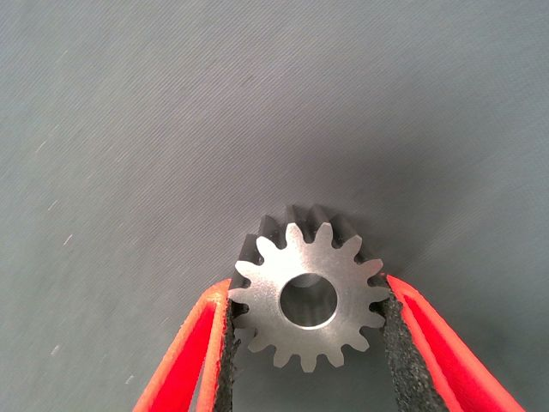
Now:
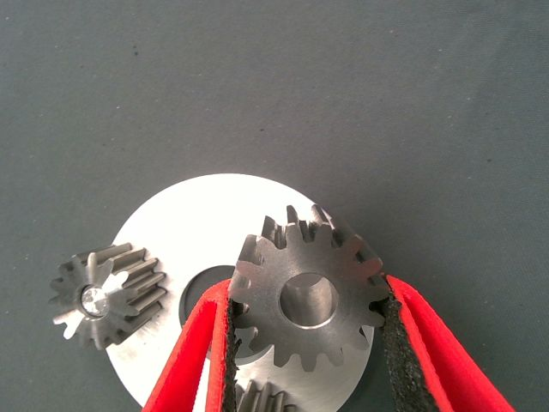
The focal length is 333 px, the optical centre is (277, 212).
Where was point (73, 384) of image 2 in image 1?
out of view
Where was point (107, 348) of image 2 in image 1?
out of view
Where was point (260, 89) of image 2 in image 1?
out of view
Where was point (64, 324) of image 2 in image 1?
out of view
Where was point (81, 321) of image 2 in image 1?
out of view
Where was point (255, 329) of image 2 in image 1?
moved
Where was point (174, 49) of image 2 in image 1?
out of view
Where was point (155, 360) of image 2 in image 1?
out of view
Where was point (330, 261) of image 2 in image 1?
moved
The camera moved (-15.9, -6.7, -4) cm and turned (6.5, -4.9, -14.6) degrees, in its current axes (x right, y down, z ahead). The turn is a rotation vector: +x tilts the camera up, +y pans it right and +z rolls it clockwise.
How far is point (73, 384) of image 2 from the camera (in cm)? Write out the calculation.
Same point in image 1: out of view, so can't triangulate
Depth ~ 17.9 cm
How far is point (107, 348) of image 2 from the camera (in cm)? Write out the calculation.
Same point in image 1: out of view, so can't triangulate
Depth ~ 16.9 cm
